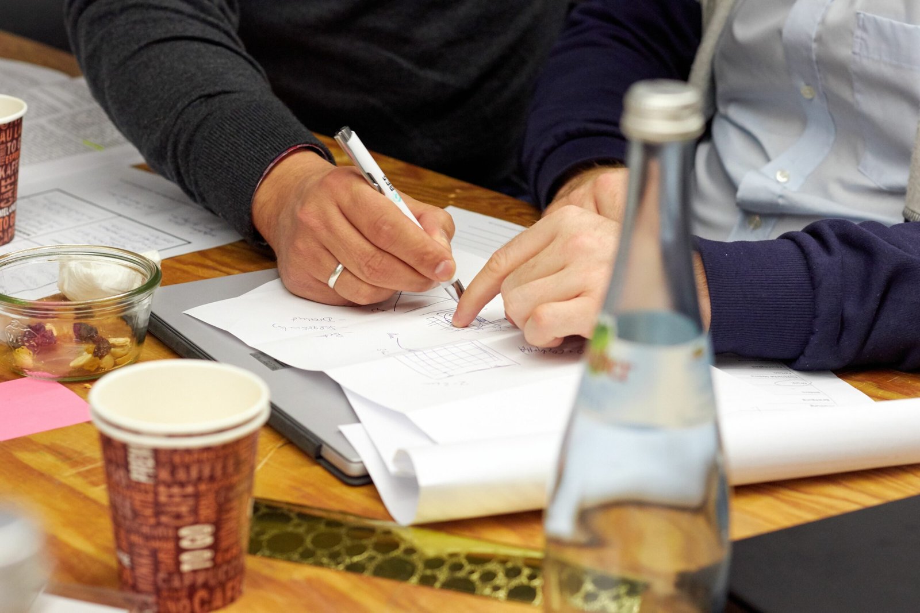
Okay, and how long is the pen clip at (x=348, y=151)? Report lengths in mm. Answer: roughly 50 millimeters
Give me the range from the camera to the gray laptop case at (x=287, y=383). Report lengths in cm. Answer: roughly 86.7 centimeters
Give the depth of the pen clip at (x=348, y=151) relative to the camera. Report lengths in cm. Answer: roughly 99.3 centimeters
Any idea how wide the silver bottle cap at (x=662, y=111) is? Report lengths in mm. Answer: roughly 26 millimeters
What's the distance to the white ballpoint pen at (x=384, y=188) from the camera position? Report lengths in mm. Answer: roughly 1001 millimeters
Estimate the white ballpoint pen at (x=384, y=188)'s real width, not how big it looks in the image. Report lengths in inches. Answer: roughly 0.4 inches
